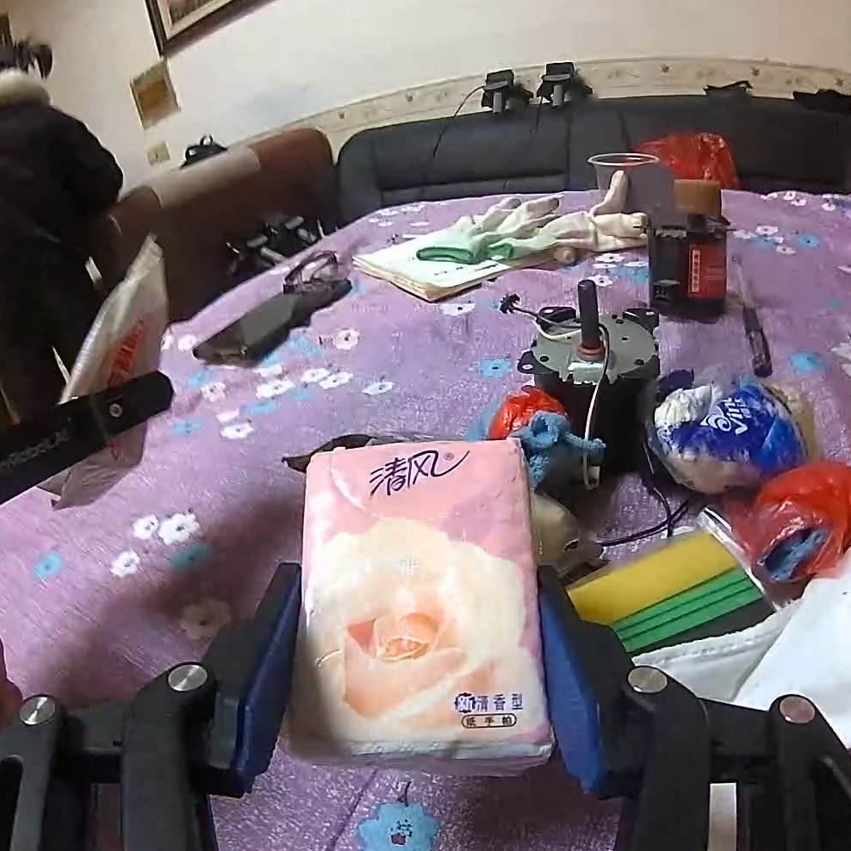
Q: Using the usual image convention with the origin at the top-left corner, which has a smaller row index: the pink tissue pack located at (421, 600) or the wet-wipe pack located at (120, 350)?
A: the wet-wipe pack
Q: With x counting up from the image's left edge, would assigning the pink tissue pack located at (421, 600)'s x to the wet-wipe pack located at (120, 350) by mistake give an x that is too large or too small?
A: too large
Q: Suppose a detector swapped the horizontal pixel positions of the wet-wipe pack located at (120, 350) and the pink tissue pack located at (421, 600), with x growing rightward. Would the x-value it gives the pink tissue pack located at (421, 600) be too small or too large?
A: too small
